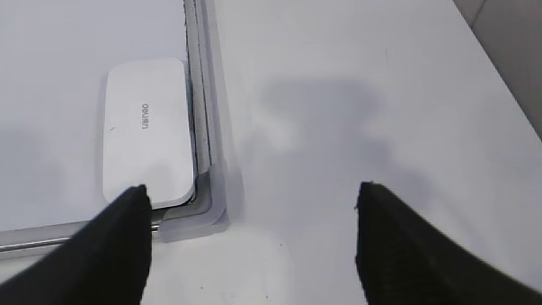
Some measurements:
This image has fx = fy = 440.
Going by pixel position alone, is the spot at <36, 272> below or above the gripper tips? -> Below
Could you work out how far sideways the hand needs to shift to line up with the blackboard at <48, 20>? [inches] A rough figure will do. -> Left 8 in
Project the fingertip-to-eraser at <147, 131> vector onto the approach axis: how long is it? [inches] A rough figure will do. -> 7 in
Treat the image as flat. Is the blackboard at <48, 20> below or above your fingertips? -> Above
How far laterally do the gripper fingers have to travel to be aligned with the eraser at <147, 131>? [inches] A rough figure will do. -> Left 3 in
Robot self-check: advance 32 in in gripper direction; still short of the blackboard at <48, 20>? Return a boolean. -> False
